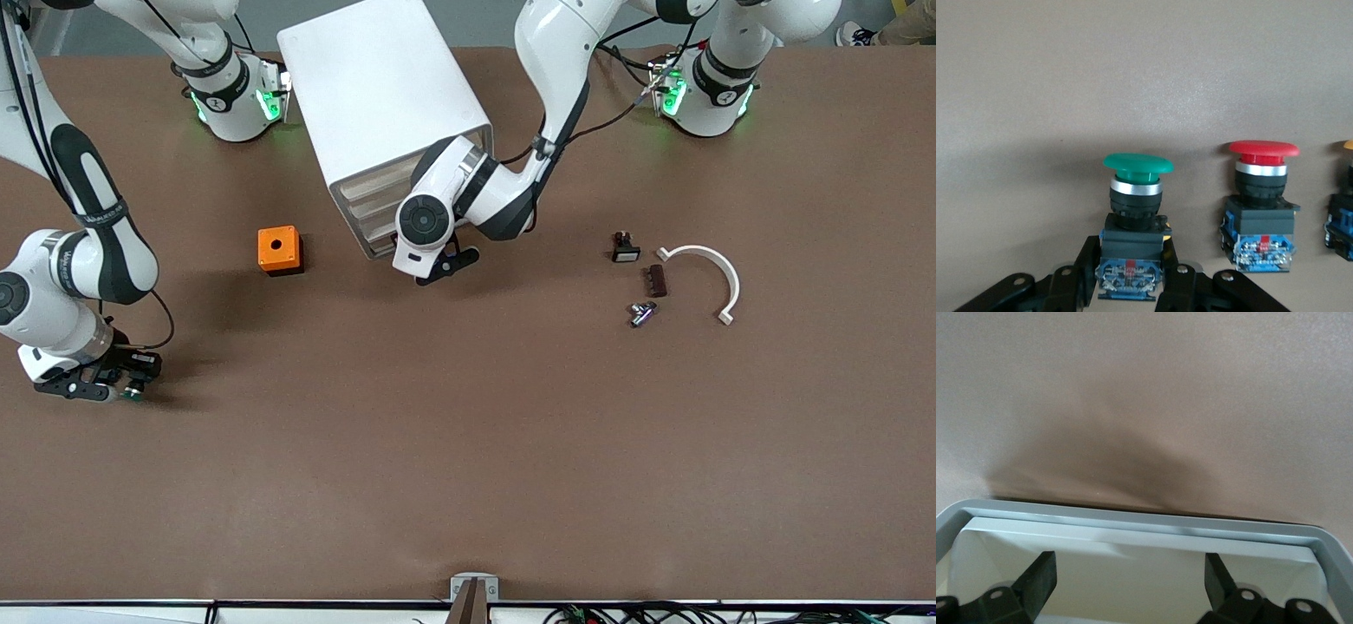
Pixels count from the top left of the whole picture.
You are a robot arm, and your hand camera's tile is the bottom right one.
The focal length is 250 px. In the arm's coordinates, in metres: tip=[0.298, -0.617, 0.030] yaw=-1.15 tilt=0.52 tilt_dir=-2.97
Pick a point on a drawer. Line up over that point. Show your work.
Drawer: at (1132, 523)
Going straight down, the gripper lands at: (1134, 548)
Offset right in the image ≈ -0.002 m
Offset up in the image ≈ 0.012 m
Image right, in the arm's axes = (cos(yaw), sin(yaw)) = (cos(-1.15), sin(-1.15)) = (0.408, -0.913)
Image up, in the arm's axes = (-sin(yaw), cos(yaw)) = (0.913, 0.408)
Move = offset right × image right + offset up × image up = -0.002 × (0.408, -0.913) + 0.012 × (0.913, 0.408) = (0.010, 0.007) m
New position = tip + move = (0.298, -0.617) + (0.010, 0.007) = (0.308, -0.610) m
Distance to move = √(0.010² + 0.007²) = 0.012 m
Lined up to begin with (within 0.02 m)? 0.012 < 0.02, so yes
